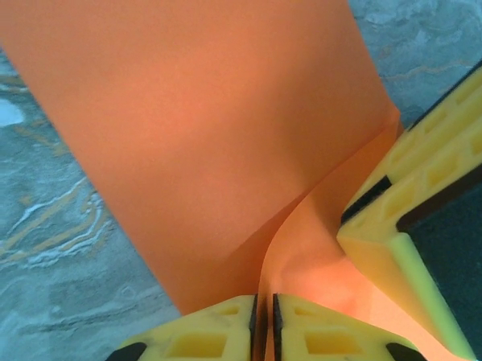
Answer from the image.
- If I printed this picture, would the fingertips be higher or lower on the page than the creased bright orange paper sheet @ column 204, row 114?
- In the picture, the fingertips appear lower than the creased bright orange paper sheet @ column 204, row 114.
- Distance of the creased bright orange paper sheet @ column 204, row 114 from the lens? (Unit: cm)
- The distance from the camera to the creased bright orange paper sheet @ column 204, row 114 is 9.0 cm.
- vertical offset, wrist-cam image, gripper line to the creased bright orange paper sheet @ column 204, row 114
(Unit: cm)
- Viewed through the wrist-mounted camera, the creased bright orange paper sheet @ column 204, row 114 is displaced vertically from the gripper's boresight by 5.3 cm up.
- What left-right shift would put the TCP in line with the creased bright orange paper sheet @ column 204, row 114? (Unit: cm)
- Relative to the jaws, the side-to-side position of the creased bright orange paper sheet @ column 204, row 114 is 1.8 cm left.
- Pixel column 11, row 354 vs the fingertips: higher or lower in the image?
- In the image, pixel column 11, row 354 appears lower than the fingertips.
